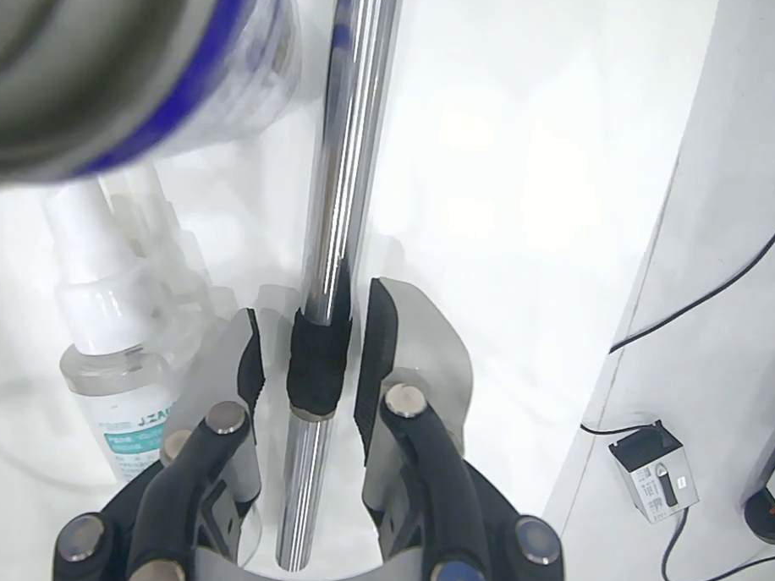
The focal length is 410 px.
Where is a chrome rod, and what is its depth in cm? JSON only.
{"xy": [352, 100], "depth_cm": 9.9}
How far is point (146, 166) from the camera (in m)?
0.12
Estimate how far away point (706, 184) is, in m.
0.66
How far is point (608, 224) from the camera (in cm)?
12.5
